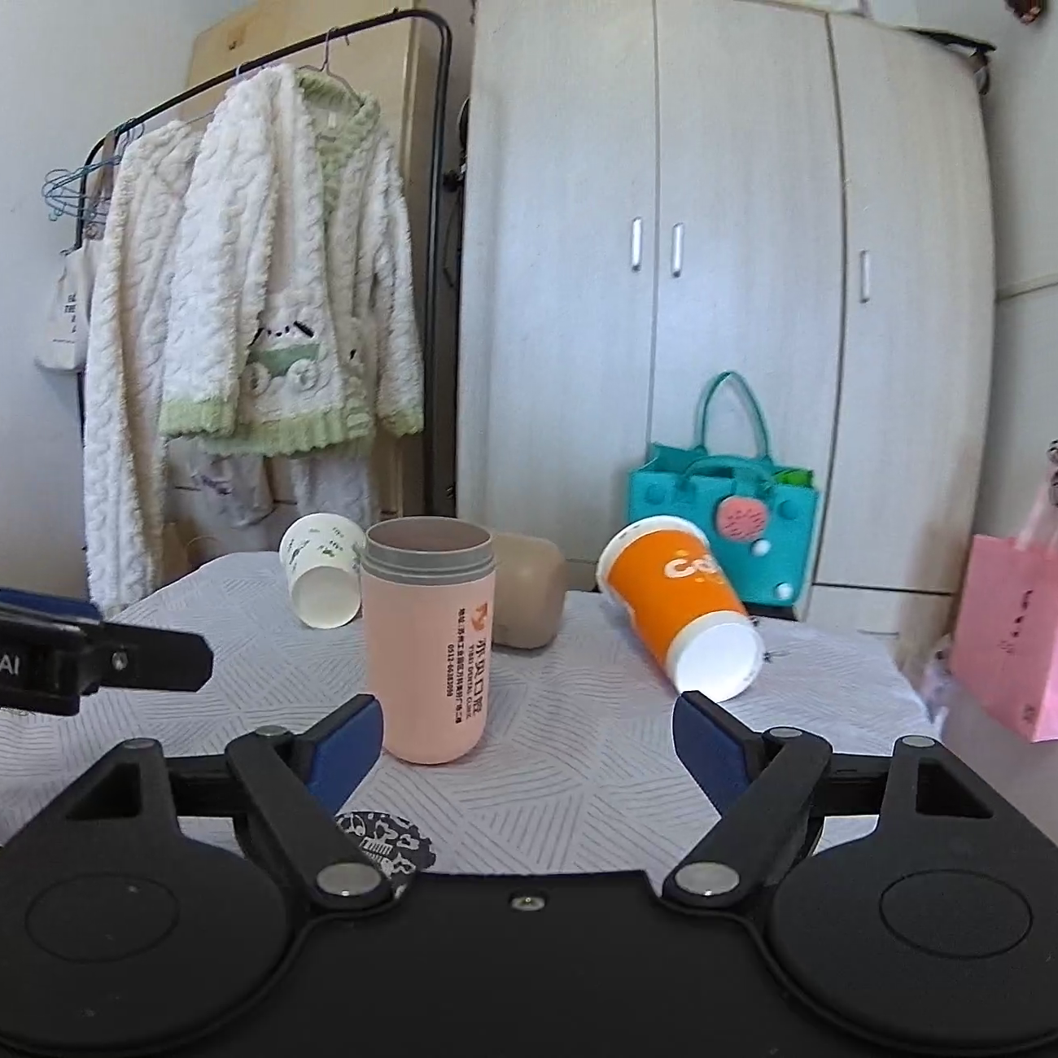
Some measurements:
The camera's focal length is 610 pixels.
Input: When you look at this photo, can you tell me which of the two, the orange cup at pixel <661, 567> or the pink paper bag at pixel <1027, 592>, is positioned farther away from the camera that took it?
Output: The pink paper bag
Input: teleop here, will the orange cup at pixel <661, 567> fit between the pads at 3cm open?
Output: Nope
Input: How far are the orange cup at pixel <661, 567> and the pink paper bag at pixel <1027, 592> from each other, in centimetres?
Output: 73.3cm
